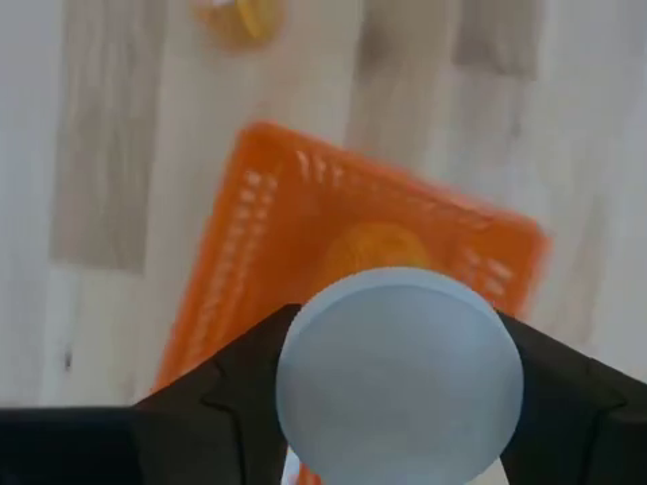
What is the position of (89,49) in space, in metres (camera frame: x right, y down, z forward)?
(-0.105, -0.087, 0.201)

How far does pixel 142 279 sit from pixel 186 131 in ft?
0.24

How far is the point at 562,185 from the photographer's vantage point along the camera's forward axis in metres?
0.20

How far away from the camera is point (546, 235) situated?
0.20m

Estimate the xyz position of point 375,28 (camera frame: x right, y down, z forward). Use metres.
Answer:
(0.023, -0.096, 0.194)

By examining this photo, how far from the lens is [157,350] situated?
21.6cm

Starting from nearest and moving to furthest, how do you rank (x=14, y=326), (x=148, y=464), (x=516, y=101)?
(x=148, y=464) < (x=516, y=101) < (x=14, y=326)

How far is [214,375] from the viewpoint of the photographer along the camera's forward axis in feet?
0.23

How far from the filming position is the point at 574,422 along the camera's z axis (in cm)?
6.0

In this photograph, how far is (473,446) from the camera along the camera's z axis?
74mm

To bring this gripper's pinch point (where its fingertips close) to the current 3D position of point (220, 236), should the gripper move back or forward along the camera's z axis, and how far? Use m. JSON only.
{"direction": "forward", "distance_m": 0.046}

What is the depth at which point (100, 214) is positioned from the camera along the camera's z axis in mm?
210

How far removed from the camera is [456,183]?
0.659 ft

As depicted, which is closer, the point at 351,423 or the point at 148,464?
the point at 148,464

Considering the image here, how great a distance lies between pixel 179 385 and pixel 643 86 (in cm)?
23.0

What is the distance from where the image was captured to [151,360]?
217 millimetres

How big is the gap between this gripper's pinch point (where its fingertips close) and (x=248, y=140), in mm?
76

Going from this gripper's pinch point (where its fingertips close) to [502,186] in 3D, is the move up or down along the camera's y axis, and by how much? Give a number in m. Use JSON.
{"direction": "up", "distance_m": 0.045}

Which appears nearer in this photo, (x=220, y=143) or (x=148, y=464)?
(x=148, y=464)

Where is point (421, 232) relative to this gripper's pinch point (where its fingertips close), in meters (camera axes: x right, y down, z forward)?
(0.030, -0.024, 0.092)

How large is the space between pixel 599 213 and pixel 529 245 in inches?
3.10

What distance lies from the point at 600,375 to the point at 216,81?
0.19 metres

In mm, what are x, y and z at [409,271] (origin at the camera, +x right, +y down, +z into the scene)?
(15, 5, 73)

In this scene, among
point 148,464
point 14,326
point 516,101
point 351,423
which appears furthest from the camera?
point 14,326

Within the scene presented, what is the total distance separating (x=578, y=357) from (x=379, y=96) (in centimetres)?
15.3

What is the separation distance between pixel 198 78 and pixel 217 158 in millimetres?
36

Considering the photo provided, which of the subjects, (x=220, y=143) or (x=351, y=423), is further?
(x=220, y=143)
